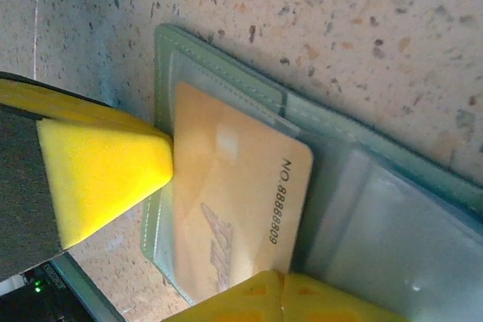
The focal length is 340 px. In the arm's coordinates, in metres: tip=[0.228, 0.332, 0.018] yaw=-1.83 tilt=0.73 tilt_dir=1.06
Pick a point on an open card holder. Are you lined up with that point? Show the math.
Open card holder: at (208, 61)
Spot straight below the gripper: (288, 287)
Offset right in the image ≈ -0.030 m
Offset up in the image ≈ 0.060 m
Image right, in the arm's axes = (cos(yaw), sin(yaw)) = (cos(-1.83), sin(-1.83)) = (-0.256, -0.967)
Image up, in the arm's axes = (-sin(yaw), cos(yaw)) = (0.967, -0.256)
Move = offset right * image right + offset up * image up = -0.030 * (-0.256, -0.967) + 0.060 * (0.967, -0.256) = (0.066, 0.014) m
Target = tip + move = (0.228, 0.332) + (0.066, 0.014) = (0.294, 0.346) m
Distance to move = sqrt(0.066^2 + 0.014^2) = 0.067 m
Lined up (within 0.02 m)? 0.067 >= 0.02, so no
